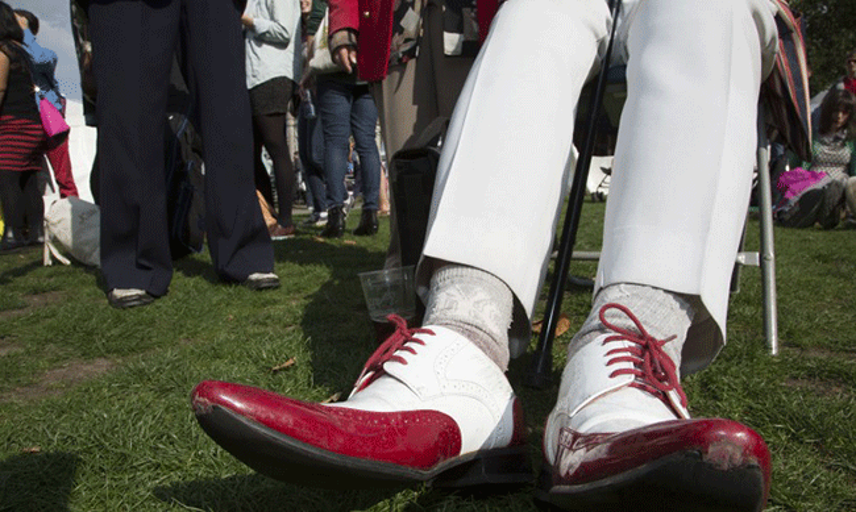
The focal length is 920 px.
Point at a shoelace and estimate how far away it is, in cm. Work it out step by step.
Pixel: (643, 357)
Opposite edges: (602, 307), (684, 407)
Size in pixels = √((684 − 602)² + (407 − 307)²) = 129 px
Physical size ≈ 11.8 cm
Depth = focal length × physical size / size in pixels = 920 × 11.8 / 129 = 84.2 cm
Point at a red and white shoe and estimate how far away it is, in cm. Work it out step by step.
Pixel: (383, 420)
Opposite edges: (204, 428), (520, 415)
Size in pixels = √((520 − 204)² + (428 − 415)²) = 316 px
Physical size ≈ 28.4 cm
Depth = focal length × physical size / size in pixels = 920 × 28.4 / 316 = 82.7 cm
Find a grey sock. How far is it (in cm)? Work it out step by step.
Pixel: (647, 311)
Opposite edges: (590, 312), (692, 319)
Size in pixels = √((692 − 590)² + (319 − 312)²) = 102 px
Physical size ≈ 9.9 cm
Depth = focal length × physical size / size in pixels = 920 × 9.9 / 102 = 89.3 cm
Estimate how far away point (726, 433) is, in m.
0.69
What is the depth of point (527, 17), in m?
1.05
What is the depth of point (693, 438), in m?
0.70
